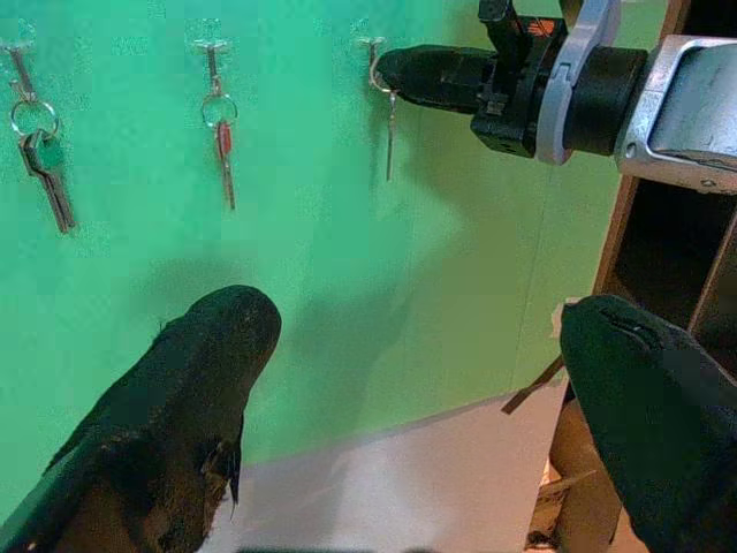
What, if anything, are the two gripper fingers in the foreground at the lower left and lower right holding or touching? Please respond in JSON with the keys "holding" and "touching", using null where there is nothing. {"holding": null, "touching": null}
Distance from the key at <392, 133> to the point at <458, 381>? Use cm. It's about 24.0 centimetres.
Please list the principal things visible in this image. Keys, key rings, hooks, green wall, robot grippers, wooden shelving
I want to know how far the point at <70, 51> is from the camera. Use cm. 22.1 centimetres.
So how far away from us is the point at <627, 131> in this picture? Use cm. The point at <627, 131> sits about 20.0 centimetres away.
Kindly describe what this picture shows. A robot's wrist camera views keys hanging from hooks on a green wall, with dark gripper fingers in the foreground and another robotic gripper reaching in from the upper right.
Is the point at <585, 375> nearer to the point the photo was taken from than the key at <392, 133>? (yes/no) Yes
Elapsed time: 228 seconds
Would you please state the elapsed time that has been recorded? 228 seconds
